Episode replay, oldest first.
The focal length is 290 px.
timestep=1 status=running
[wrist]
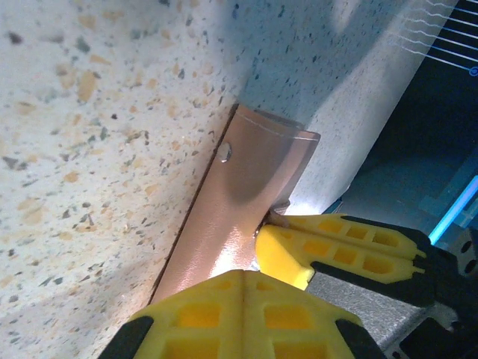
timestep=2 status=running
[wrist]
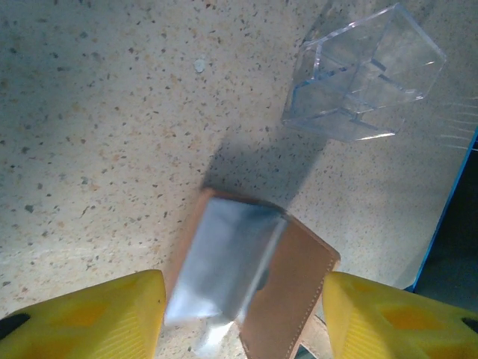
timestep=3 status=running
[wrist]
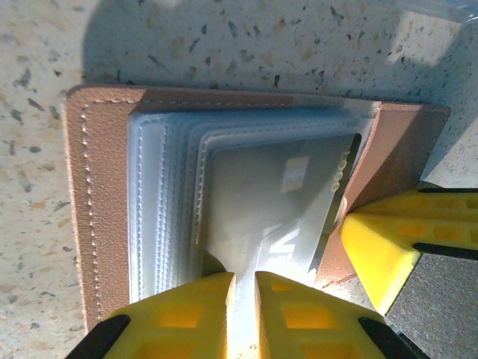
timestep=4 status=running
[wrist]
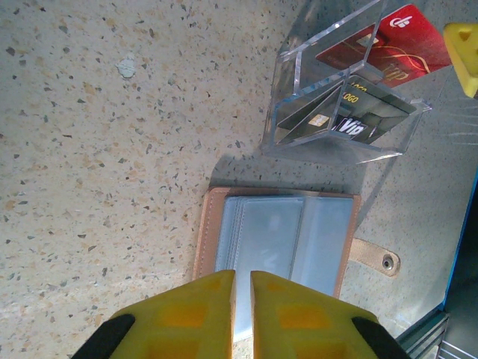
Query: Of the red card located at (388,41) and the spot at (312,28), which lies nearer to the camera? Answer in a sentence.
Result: Between the spot at (312,28) and the red card located at (388,41), the nearer to the camera turns out to be the red card located at (388,41).
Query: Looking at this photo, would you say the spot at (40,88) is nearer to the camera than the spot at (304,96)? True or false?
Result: True
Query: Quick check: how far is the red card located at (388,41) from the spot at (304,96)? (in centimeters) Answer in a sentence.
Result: The distance of the red card located at (388,41) from the spot at (304,96) is about 5.3 cm.
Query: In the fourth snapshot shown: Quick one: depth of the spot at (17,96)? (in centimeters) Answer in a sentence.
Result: The photo places the spot at (17,96) at a depth of 10.5 cm.
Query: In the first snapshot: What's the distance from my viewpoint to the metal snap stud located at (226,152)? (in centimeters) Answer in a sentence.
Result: From the lens, the metal snap stud located at (226,152) is about 10.3 cm away.
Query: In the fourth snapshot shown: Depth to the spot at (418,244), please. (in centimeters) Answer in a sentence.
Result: Along the camera's viewing axis, the spot at (418,244) is 41.6 cm out.
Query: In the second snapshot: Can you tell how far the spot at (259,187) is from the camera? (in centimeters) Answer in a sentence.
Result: Measured from the camera, the spot at (259,187) is 23.5 cm away.
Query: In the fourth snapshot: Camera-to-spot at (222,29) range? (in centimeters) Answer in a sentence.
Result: As far as I can tell, the spot at (222,29) is 15.1 cm from the camera.
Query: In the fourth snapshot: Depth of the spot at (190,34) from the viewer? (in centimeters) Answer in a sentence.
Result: The photo places the spot at (190,34) at a depth of 14.1 cm.
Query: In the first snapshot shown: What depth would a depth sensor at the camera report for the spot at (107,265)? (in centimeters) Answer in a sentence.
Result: The distance from the camera to the spot at (107,265) is 8.9 cm.
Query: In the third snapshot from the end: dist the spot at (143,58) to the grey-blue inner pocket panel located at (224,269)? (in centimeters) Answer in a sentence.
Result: Between the spot at (143,58) and the grey-blue inner pocket panel located at (224,269), the distance is 16.0 cm.
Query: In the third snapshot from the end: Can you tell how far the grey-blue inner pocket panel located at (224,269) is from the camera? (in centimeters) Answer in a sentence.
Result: Seen from the camera, the grey-blue inner pocket panel located at (224,269) lies at a depth of 23.0 cm.
